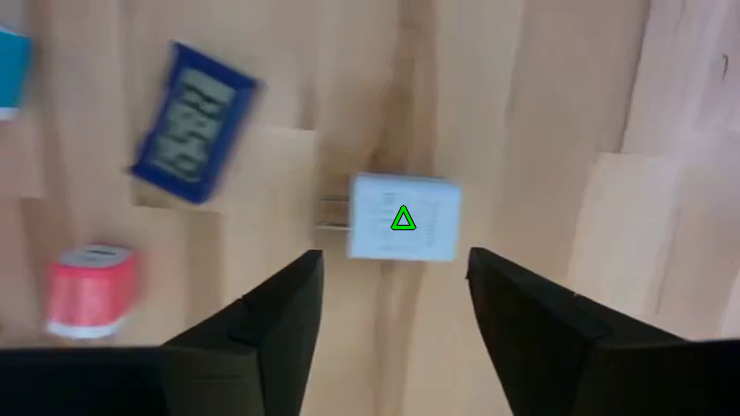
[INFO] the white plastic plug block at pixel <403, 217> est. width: 50 millimetres
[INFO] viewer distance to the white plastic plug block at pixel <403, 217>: 170 millimetres
